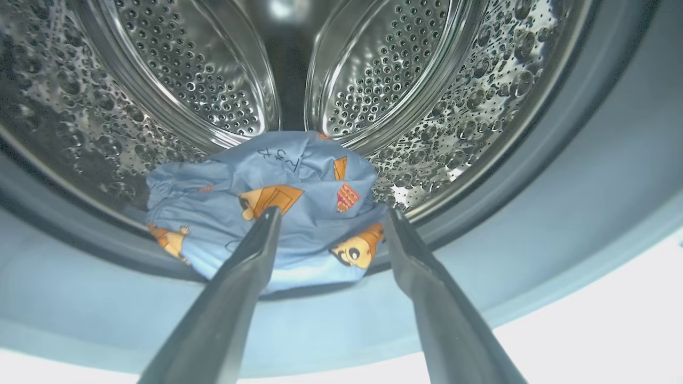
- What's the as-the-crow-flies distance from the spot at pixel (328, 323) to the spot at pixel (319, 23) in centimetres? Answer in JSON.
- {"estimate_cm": 35.4}
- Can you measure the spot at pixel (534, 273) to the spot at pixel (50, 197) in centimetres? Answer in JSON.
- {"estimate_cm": 25.8}
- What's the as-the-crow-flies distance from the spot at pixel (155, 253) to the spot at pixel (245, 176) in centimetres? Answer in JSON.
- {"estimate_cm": 7.9}
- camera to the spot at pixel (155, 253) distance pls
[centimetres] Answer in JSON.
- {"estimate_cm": 17.2}
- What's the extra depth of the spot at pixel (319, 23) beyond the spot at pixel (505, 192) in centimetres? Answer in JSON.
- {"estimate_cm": 20.3}
